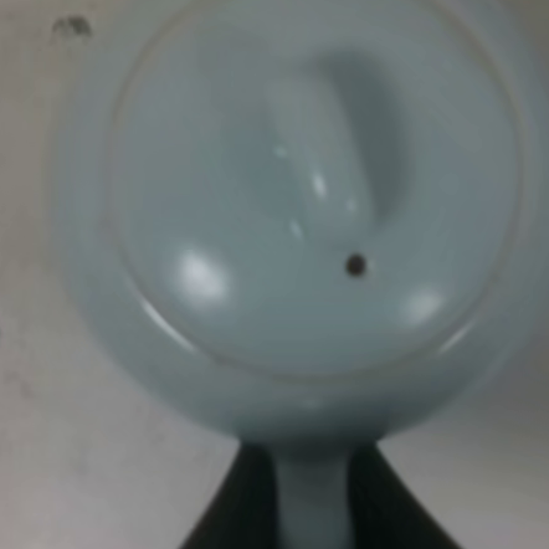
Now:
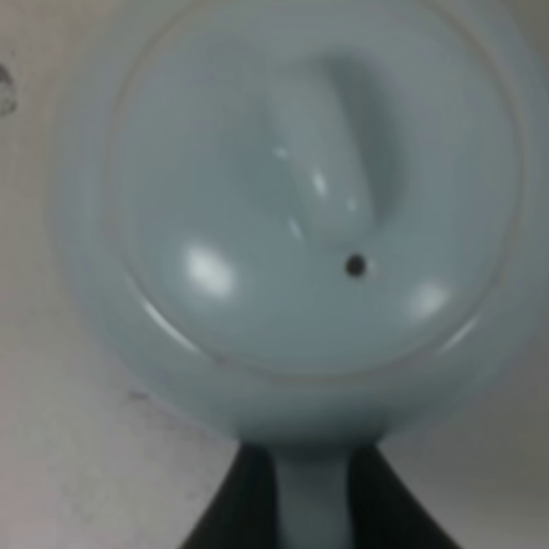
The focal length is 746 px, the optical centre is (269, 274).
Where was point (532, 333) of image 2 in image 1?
out of view
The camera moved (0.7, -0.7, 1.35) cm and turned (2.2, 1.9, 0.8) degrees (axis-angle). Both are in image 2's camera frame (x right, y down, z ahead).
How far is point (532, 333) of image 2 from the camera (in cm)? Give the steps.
Same point in image 1: out of view, so can't triangulate
Depth by eye: about 14.8 cm
